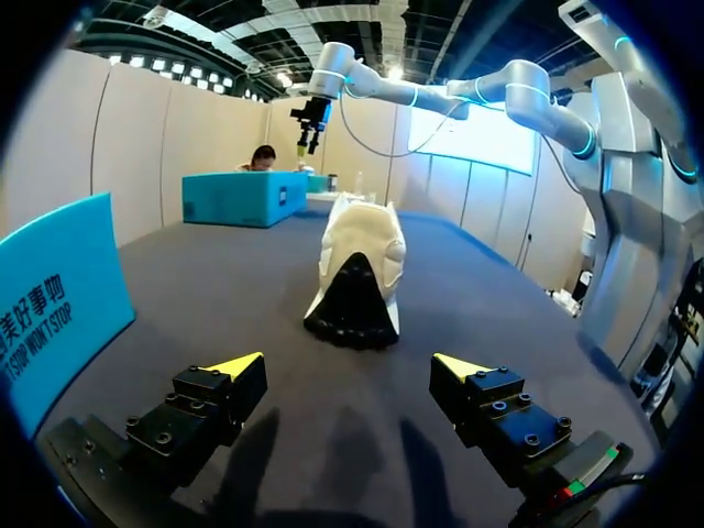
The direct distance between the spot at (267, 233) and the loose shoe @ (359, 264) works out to 15.6 inches.
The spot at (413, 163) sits 83.9 inches from the camera.
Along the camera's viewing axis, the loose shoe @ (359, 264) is 7.1 inches out.
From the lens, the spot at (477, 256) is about 20.7 inches away.
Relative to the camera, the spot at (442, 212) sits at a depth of 86.3 inches.
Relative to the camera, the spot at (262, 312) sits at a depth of 9.3 inches.
